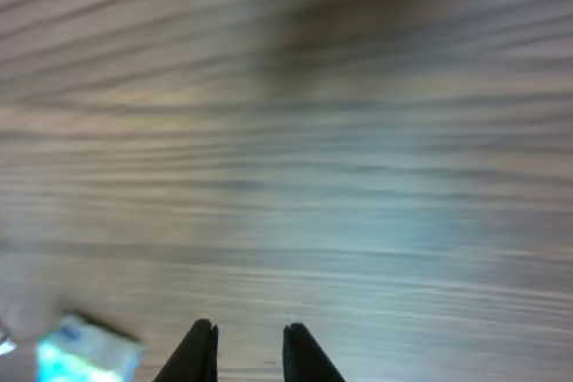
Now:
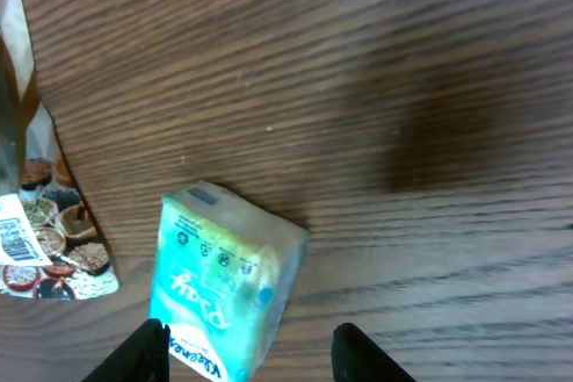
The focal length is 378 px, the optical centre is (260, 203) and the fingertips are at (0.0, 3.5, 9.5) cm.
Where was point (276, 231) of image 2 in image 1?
[118, 352]
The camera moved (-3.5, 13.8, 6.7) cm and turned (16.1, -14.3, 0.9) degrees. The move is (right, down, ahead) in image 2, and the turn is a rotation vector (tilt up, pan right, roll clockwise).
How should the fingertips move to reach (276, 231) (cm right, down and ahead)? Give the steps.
Same point in image 1: (118, 352)
Lens distortion: small
With the camera's turn undone = (118, 352) rotated by (-16.1, 14.3, -0.9) degrees = (208, 481)
Parallax in y = 481 - 231 = 250 px
Pixels from centre = 481 - 203 = 278 px
Depth = (focal length * move down - pixels from centre * move ahead) / parallax = (378 * 13.8 - 278 * 6.7) / 250 = (5216.4 - 1862.6) / 250 = 3353.8 / 250 = 13.4 cm
Right of the camera = (x - centre x) * depth / focal length = (276 - 260) * 13.4 / 378 = 0.6 cm
Down from the camera = (y - centre y) * depth / focal length = (231 - 203) * 13.4 / 378 = 1.0 cm
Offset = (right, down, depth) - fingertips = (0.6, 1.0, 13.4) - (0.0, 3.5, 9.5) = (0.6, -2.5, 3.9) cm
Between the fingers? no
